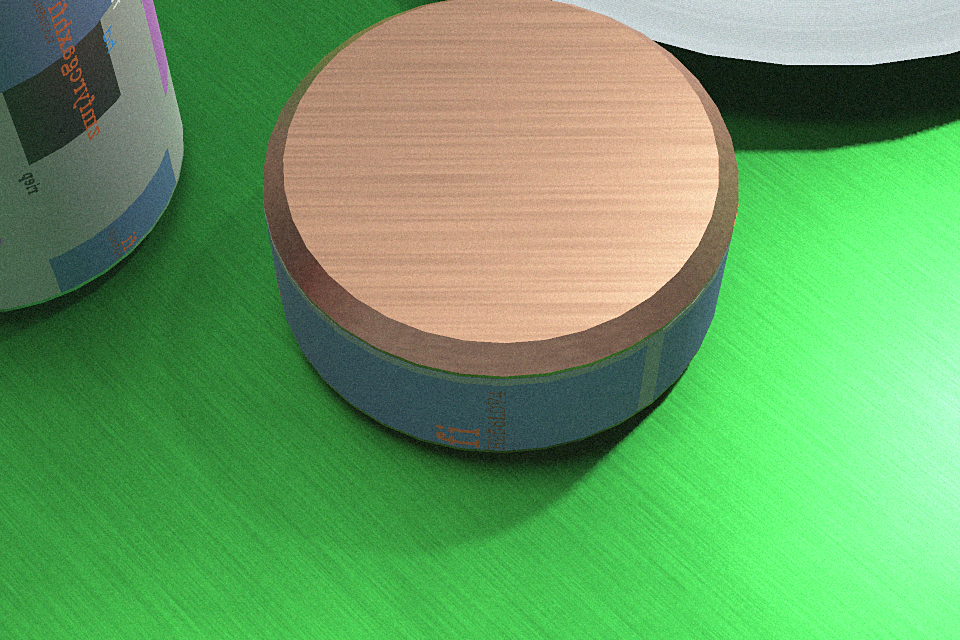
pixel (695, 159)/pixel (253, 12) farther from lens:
Pixel (253, 12).
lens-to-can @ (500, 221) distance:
11.3 inches.
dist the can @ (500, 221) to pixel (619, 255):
0.8 inches.
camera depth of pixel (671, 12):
13.4 inches.
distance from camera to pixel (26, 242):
11.8 inches.
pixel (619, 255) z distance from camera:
11.2 inches.
